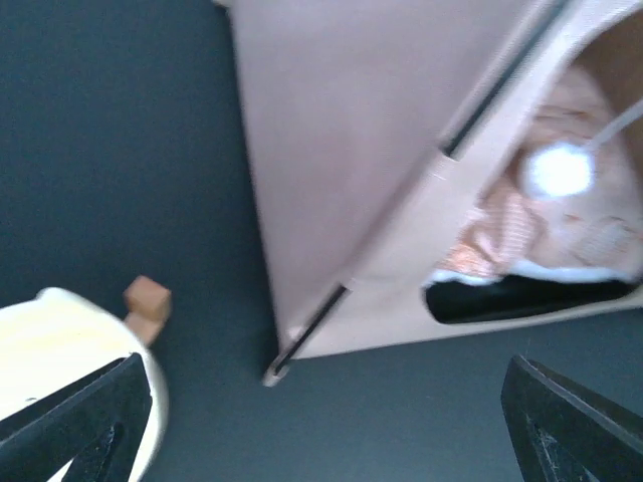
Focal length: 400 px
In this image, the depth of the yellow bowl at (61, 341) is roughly 239 millimetres.
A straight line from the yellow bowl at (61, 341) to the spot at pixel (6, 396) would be 40 millimetres long.
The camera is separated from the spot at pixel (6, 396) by 229 millimetres.
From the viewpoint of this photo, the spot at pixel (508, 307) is 353 millimetres away.
